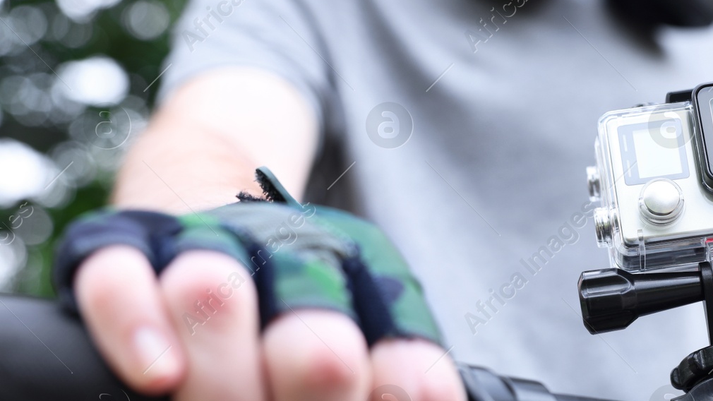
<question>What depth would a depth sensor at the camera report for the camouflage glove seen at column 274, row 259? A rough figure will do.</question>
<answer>Looks like 11 inches.</answer>
